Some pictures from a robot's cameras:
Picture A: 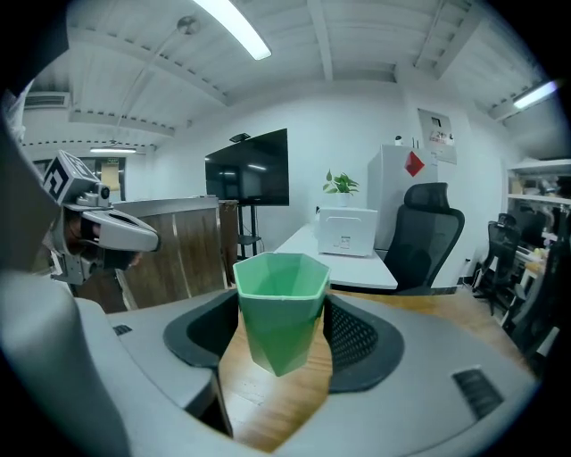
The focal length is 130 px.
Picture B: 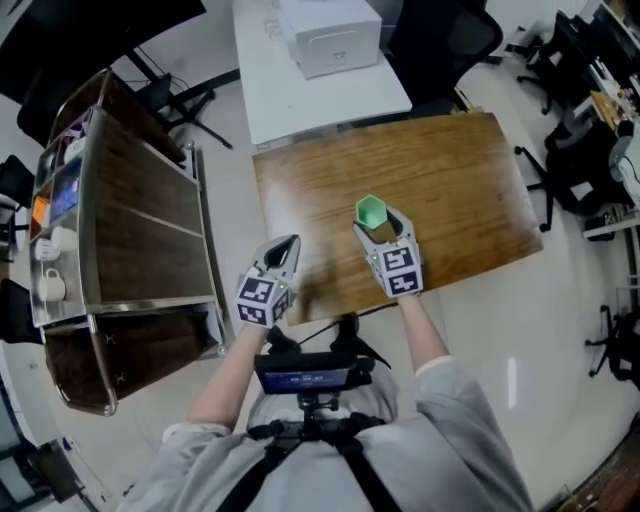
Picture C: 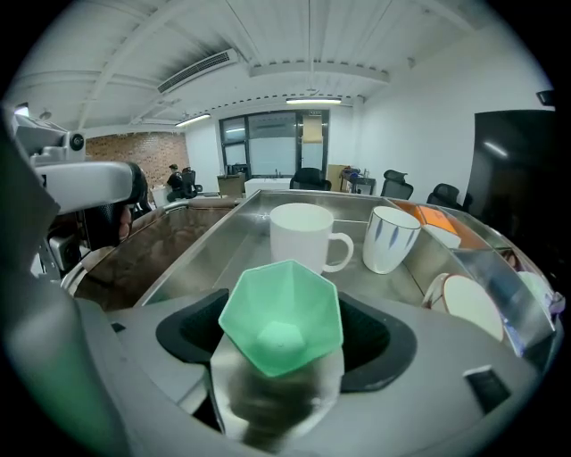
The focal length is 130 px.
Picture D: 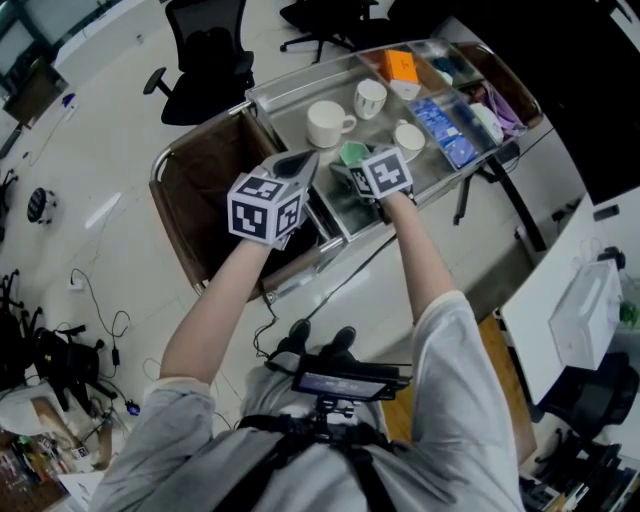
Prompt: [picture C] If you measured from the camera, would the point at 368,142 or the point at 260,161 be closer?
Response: point at 368,142

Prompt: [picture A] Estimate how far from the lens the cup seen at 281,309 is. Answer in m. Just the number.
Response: 0.064

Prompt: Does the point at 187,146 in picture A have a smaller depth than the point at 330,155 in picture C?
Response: Yes

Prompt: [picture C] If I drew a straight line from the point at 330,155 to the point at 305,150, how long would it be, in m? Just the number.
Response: 0.779

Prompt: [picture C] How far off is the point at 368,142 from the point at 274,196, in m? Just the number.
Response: 3.513

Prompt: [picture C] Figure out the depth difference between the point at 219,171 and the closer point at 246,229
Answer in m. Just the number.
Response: 3.940

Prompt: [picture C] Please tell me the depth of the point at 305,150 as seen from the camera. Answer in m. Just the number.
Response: 3.745

